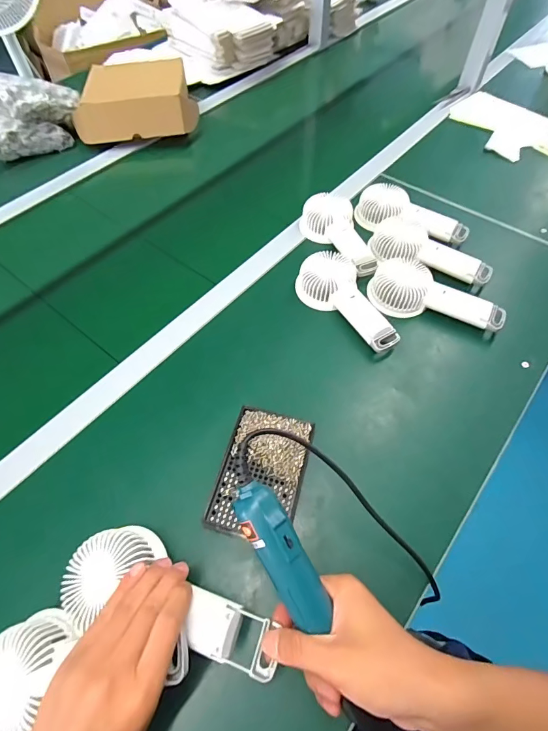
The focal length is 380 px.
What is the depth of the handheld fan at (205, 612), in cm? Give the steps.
Edge pixels: (71, 556), (274, 675)
True size ≈ 19.7 cm
Size in the image = √((274 − 71)² + (675 − 556)²) = 235 px
Distance from the camera = focal length × true size ÷ size in the image = 380 × 19.7 ÷ 235 = 31.9 cm
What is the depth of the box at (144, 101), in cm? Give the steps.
Edge pixels: (72, 117), (198, 105)
True size ≈ 27.1 cm
Size in the image = √((198 − 72)² + (117 − 105)²) = 127 px
Distance from the camera = focal length × true size ÷ size in the image = 380 × 27.1 ÷ 127 = 81.1 cm
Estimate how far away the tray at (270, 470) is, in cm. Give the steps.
Edge pixels: (270, 411), (237, 536)
True size ≈ 14.3 cm
Size in the image = √((270 − 237)² + (536 − 411)²) = 129 px
Distance from the camera = focal length × true size ÷ size in the image = 380 × 14.3 ÷ 129 = 42.1 cm
